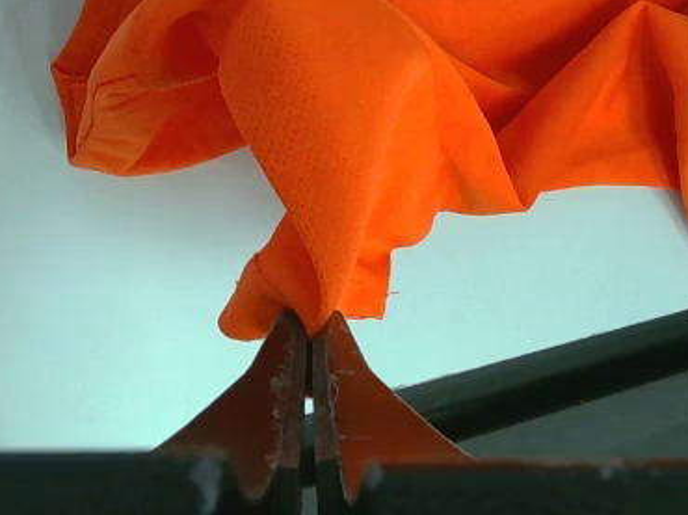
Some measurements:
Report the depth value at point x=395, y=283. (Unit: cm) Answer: The depth is 32.1 centimeters.
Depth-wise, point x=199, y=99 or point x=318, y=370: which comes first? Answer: Point x=318, y=370, it seems.
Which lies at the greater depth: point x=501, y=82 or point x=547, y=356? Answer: Looks like point x=547, y=356.
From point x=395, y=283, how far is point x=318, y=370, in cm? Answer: Close to 21.3 centimeters.
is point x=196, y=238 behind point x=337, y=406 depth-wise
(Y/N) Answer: Y
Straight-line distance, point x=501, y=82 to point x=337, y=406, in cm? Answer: approx 23.5 centimeters
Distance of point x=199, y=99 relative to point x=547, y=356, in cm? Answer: It comes to 21.4 centimeters.
